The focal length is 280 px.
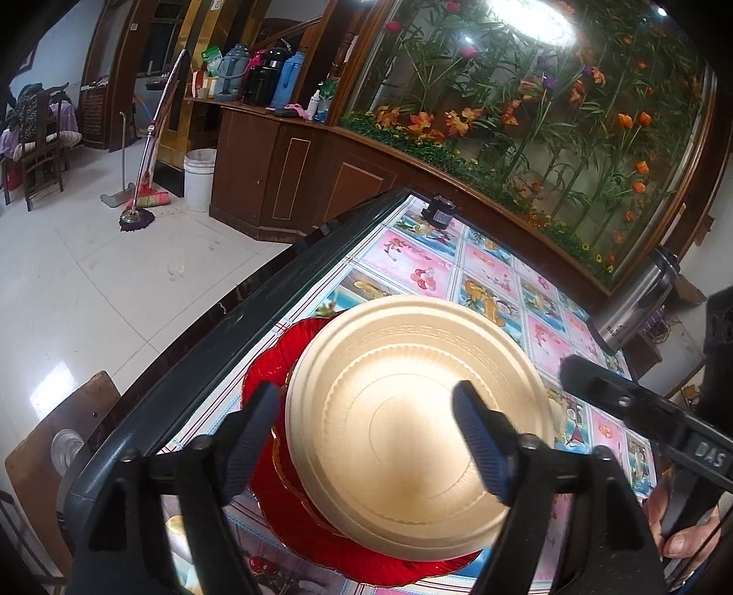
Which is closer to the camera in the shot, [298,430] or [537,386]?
[298,430]

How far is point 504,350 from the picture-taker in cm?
16.2

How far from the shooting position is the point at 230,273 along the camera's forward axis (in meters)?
1.272

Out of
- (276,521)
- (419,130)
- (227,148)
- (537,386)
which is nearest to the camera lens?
(276,521)

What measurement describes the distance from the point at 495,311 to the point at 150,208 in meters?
2.033

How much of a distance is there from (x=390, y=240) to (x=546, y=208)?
3.895 feet

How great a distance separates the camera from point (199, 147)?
144.9 cm

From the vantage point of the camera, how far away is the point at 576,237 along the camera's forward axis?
3.767 ft

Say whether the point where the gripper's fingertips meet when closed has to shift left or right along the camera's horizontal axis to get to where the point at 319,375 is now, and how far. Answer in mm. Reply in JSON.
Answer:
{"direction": "left", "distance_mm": 22}

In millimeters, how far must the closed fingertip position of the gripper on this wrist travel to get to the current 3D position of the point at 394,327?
45

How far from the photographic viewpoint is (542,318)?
0.468m

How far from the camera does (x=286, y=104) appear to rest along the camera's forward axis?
1.147 m

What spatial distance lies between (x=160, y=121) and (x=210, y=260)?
3.761 feet

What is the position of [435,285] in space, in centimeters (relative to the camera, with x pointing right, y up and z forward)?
(9.9, 3.2, 39.3)

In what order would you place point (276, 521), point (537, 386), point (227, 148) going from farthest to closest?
point (227, 148)
point (537, 386)
point (276, 521)

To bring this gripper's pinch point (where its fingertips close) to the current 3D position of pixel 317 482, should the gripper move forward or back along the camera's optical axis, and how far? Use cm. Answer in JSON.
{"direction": "back", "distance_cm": 3.6}

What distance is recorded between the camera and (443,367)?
17.8 centimetres

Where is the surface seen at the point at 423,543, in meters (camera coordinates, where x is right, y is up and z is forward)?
(0.025, -0.100, 0.087)

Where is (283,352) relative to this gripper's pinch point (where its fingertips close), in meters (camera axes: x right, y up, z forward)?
(-0.055, 0.005, 0.052)

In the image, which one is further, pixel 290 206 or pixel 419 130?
pixel 290 206

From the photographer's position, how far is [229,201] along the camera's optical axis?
1436 millimetres

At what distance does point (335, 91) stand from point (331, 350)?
143.1 cm

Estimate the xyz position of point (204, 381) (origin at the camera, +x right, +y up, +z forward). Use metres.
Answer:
(-0.121, -0.055, 0.181)

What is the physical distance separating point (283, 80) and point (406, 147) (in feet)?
2.548

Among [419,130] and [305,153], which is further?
[305,153]

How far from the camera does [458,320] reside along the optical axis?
0.554 feet

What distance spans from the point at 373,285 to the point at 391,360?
0.179 m
